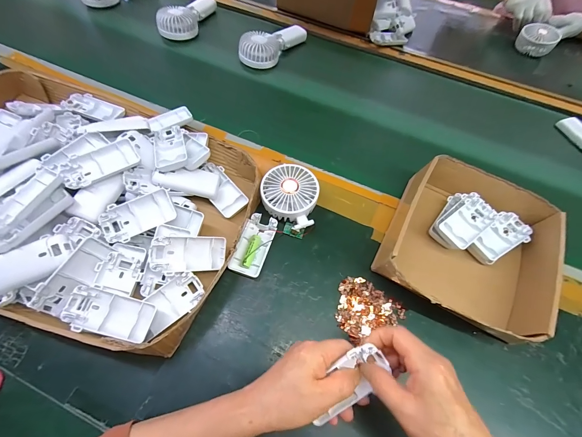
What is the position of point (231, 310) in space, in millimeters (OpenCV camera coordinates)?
(-80, 123, 369)

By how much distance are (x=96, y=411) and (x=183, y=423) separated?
14.8 cm

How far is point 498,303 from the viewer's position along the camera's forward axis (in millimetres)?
387

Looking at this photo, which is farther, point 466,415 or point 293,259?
point 293,259

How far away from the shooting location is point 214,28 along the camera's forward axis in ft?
2.289

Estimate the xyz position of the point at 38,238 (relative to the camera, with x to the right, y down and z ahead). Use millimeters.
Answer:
(-308, 24, 337)

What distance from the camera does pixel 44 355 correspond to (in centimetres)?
33.0

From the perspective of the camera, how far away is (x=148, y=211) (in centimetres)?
37.4

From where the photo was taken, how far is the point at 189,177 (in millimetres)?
418

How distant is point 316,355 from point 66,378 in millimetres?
293

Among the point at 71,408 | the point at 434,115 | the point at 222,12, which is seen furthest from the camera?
the point at 222,12

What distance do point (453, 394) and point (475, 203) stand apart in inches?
11.53

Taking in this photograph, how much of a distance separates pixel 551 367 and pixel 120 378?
1.731 feet

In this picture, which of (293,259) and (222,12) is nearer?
(293,259)

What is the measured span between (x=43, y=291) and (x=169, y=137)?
266 mm

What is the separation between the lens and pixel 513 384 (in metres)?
0.343

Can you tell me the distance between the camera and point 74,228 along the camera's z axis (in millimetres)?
354

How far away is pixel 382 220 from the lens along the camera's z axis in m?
0.440

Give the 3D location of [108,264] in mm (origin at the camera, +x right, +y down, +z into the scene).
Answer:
(-229, 58, 348)

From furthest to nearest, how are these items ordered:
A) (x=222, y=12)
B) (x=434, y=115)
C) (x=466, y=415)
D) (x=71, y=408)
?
(x=222, y=12) → (x=434, y=115) → (x=71, y=408) → (x=466, y=415)

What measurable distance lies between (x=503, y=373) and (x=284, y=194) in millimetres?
368

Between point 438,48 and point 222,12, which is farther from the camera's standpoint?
point 438,48

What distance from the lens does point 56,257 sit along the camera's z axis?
32.9cm
